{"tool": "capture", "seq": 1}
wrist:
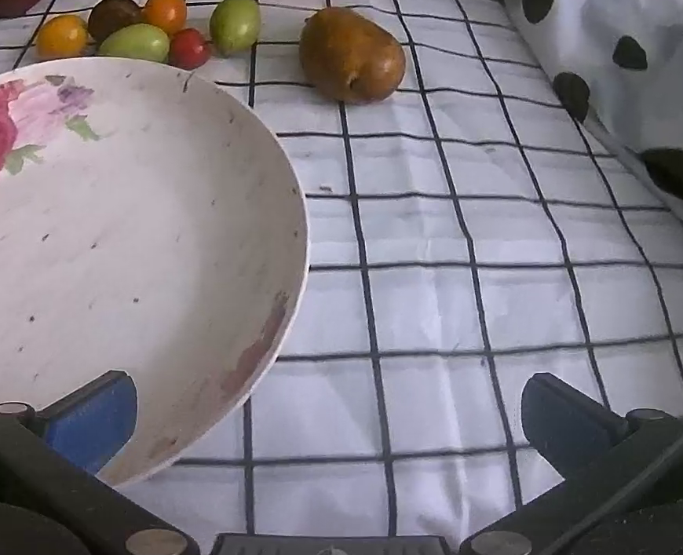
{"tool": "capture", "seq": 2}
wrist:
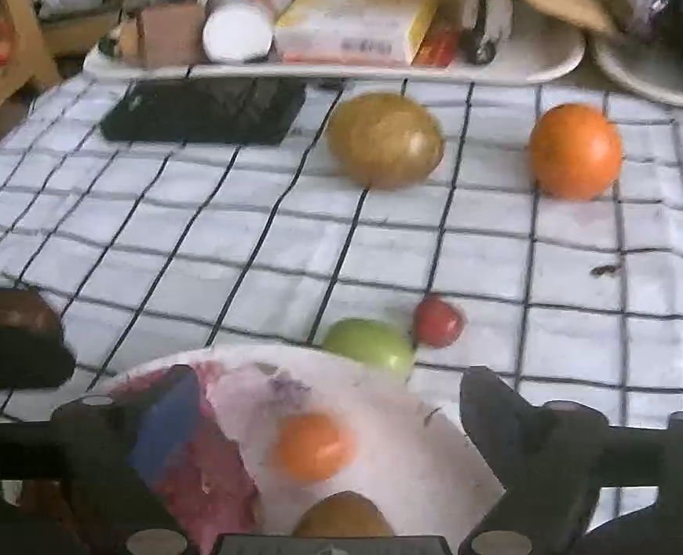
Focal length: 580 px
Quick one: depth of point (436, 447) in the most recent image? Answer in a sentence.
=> Looking through the camera, point (436, 447) in the most recent image is about 19.6 cm away.
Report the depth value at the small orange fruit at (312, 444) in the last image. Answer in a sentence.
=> Judging by eye, the small orange fruit at (312, 444) in the last image is 20.3 cm from the camera.
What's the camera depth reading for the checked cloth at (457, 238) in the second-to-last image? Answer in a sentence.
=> The distance from the camera to the checked cloth at (457, 238) in the second-to-last image is 25.2 cm.
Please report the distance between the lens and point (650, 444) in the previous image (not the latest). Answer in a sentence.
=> The estimated depth of point (650, 444) in the previous image (not the latest) from the camera is 7.7 cm.
